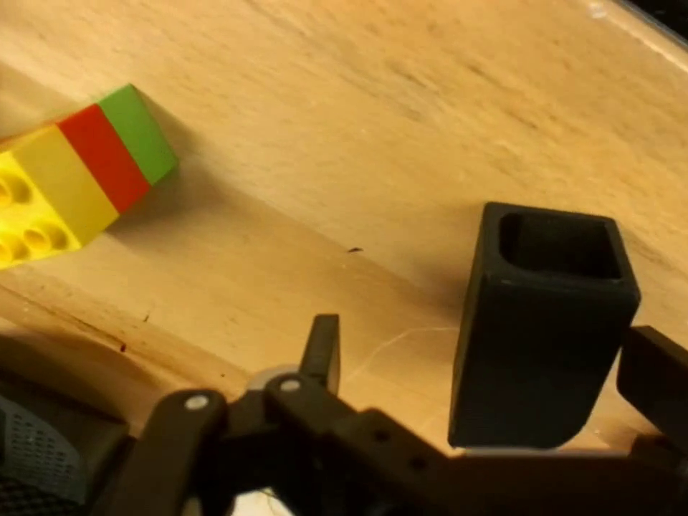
shallower of point [288, 155] and point [354, 20]: Point [354, 20].
camera range to point [488, 469]: 87 mm.
more remote of point [659, 252] and point [537, 297]: Point [659, 252].
point [455, 110] depth from viewpoint: 163 mm.
depth to point [216, 386]: 272 mm.
